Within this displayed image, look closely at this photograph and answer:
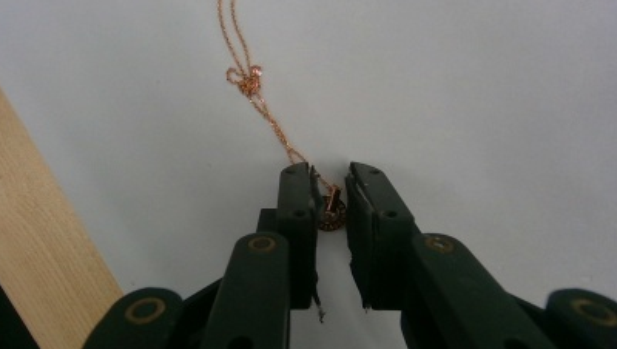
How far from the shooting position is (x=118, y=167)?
0.373 feet

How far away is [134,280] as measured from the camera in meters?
0.12

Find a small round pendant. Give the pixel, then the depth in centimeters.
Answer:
(335, 215), 9.8 centimeters

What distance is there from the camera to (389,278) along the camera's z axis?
0.253 feet

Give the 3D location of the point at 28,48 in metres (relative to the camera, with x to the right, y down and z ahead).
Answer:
(-0.096, -0.043, 0.112)

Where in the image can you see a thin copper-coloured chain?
[255, 85]

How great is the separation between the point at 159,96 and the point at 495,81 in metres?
0.11

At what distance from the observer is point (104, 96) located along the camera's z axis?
113mm

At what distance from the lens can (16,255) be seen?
0.434 ft

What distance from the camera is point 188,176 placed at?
114 millimetres

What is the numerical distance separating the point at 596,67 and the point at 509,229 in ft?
0.20

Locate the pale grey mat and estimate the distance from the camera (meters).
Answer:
[477, 87], 0.113 meters

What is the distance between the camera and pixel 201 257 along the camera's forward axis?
0.12m

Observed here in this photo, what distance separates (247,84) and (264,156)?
0.03 meters

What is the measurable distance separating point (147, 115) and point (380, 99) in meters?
0.08

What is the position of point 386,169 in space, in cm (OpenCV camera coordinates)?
(2.6, -0.2, 11.4)

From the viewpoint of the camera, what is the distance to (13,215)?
0.431 feet
